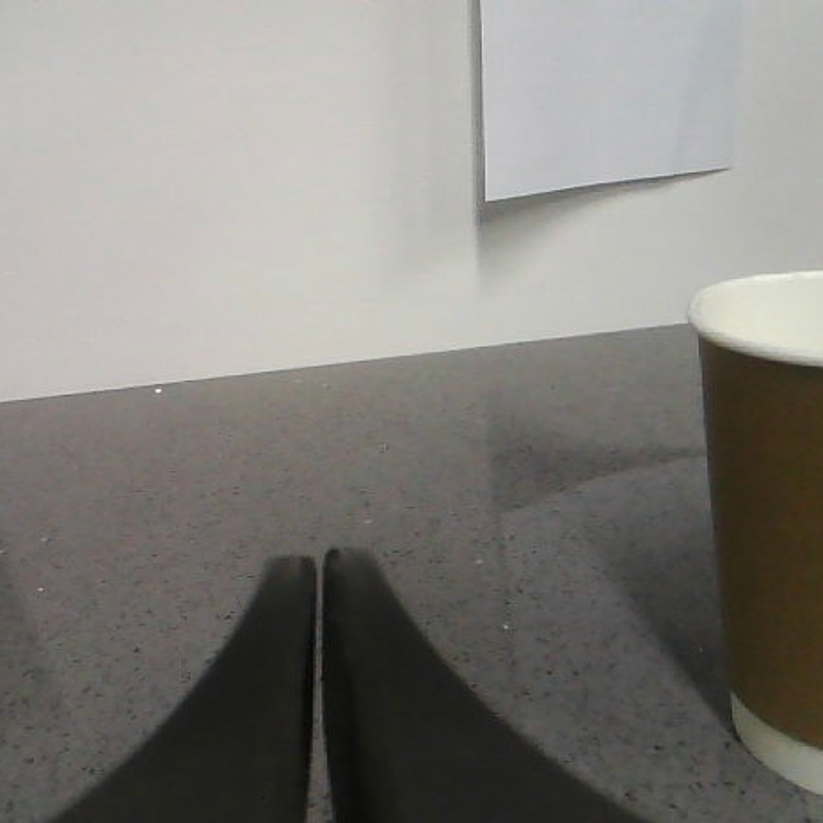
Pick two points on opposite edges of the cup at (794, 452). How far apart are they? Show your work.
True span ≈ 14.6 cm
Edges: (794, 272), (794, 784)
Apparent span = 784 − 272 = 512 px
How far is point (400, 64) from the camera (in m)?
0.620
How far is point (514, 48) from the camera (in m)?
0.589
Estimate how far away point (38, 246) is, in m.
0.651
